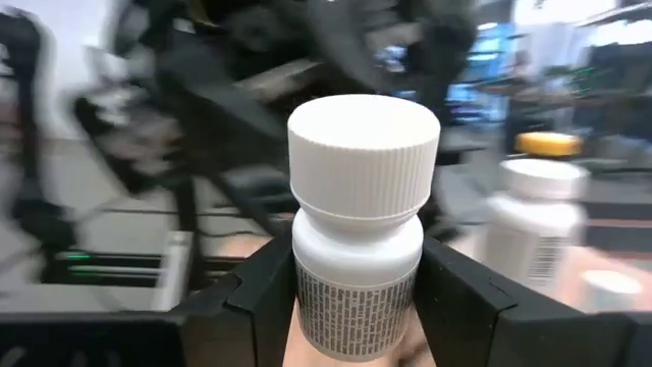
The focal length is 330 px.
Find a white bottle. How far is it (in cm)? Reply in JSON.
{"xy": [363, 137], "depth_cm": 6.5}
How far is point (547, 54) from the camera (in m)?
4.33
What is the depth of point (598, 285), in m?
0.23
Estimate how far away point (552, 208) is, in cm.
24.5
